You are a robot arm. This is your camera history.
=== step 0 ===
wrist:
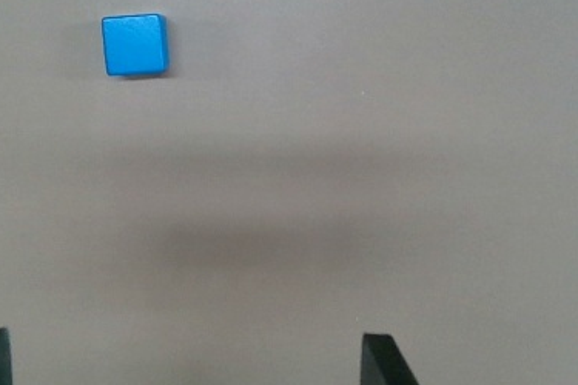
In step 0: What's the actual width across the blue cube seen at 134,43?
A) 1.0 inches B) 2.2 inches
B)
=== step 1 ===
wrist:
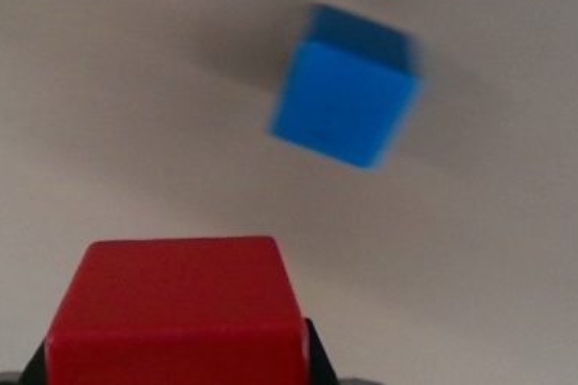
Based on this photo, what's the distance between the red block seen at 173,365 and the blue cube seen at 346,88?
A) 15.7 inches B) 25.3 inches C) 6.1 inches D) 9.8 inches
C)
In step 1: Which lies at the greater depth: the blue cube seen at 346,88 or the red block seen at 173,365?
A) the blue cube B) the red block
A)
